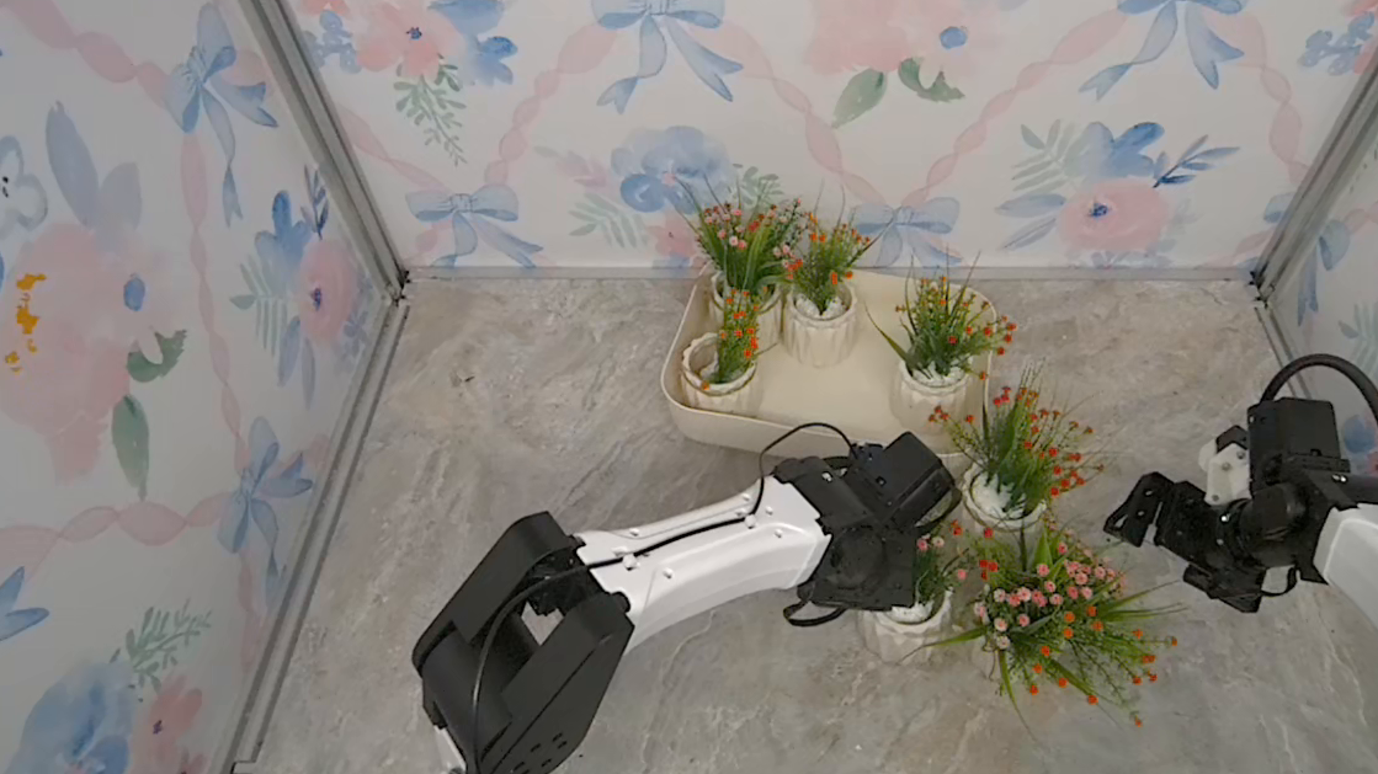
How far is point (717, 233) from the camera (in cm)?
106.3
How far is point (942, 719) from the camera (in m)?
0.87
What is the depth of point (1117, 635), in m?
0.78
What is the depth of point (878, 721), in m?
0.87
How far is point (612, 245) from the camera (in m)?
1.24
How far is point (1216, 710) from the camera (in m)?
0.88
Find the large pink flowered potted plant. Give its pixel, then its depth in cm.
(1055, 615), 76.3 cm
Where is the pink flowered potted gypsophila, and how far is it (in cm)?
(743, 246), 104.2 cm
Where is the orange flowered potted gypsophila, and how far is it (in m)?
(727, 356), 1.029 m
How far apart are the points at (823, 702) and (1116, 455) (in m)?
0.45
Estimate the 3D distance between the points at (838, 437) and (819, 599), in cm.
14.4
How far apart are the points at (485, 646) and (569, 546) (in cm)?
6.9
